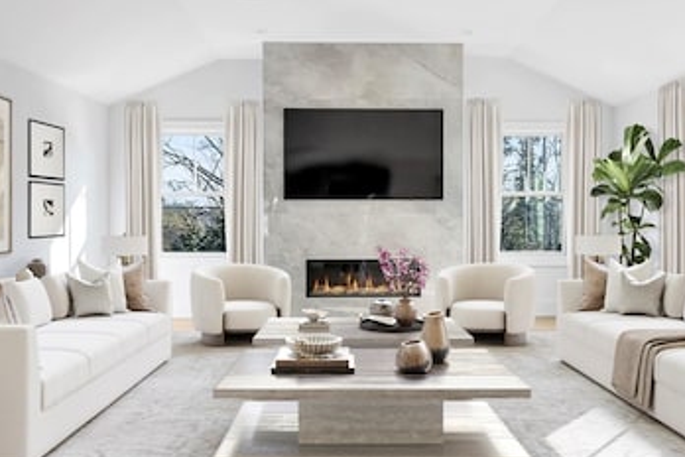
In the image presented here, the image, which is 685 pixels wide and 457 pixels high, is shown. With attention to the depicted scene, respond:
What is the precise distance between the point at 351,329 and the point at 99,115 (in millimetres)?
5070

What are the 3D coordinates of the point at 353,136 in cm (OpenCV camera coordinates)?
(12, -97, 765)

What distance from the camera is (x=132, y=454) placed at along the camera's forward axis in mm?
3547

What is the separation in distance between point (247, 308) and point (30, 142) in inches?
95.9

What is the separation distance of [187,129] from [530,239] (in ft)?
14.2

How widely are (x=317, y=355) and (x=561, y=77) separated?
6066 millimetres

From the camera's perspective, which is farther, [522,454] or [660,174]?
[660,174]

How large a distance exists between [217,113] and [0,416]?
582 centimetres

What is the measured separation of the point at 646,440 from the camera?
3.70 meters

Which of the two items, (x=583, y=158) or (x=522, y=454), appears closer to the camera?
(x=522, y=454)

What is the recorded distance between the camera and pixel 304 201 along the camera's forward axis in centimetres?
767

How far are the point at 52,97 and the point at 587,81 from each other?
5.70 meters

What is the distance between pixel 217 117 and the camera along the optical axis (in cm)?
866

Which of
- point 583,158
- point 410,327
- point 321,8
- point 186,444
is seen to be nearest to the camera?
point 186,444

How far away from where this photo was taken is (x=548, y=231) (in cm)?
878

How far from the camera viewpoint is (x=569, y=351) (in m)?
5.45

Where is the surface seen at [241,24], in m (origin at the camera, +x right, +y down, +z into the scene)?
(-0.98, -1.99, 7.10)

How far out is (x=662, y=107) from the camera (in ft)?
23.5

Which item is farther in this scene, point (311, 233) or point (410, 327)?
point (311, 233)

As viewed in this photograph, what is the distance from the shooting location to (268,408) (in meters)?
4.12

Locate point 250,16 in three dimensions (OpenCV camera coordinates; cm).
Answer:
(-85, -199, 684)

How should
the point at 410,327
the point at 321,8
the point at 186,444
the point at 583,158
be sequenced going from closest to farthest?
the point at 186,444
the point at 410,327
the point at 321,8
the point at 583,158

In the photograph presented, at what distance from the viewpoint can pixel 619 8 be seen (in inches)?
236
